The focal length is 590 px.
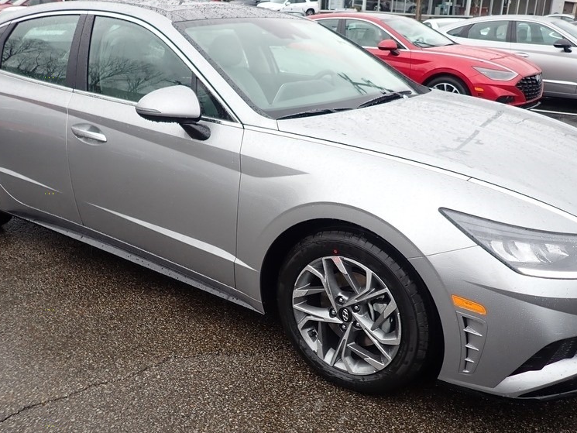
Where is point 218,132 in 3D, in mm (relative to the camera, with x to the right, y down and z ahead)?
(-321, -389, 2704)

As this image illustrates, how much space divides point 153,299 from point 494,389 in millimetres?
1978

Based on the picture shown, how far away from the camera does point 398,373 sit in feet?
7.77

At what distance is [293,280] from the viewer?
259 centimetres

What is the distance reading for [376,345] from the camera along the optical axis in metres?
2.44

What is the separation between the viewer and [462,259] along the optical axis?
2072 mm

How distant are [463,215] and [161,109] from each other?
1373 mm

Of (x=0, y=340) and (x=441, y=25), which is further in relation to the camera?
(x=441, y=25)

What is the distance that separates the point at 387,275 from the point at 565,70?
29.3 ft

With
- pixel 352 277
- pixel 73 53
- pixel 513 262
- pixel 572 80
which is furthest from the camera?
pixel 572 80

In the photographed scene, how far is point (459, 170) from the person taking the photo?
226cm

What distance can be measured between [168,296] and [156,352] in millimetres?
601

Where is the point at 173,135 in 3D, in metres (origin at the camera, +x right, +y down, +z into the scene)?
(-0.55, -0.39, 2.82)

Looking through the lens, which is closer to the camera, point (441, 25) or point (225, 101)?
point (225, 101)

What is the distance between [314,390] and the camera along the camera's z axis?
260 centimetres

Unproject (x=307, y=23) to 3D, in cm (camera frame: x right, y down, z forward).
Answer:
(13, -126, 385)

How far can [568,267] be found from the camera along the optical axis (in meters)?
2.03

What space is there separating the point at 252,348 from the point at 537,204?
59.5 inches

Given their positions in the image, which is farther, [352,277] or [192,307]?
[192,307]

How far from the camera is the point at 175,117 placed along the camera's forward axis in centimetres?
262

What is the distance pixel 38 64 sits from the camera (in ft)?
11.7

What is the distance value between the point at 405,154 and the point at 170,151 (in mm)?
1147

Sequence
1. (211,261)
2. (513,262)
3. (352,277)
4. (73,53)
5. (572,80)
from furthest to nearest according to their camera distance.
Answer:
(572,80)
(73,53)
(211,261)
(352,277)
(513,262)
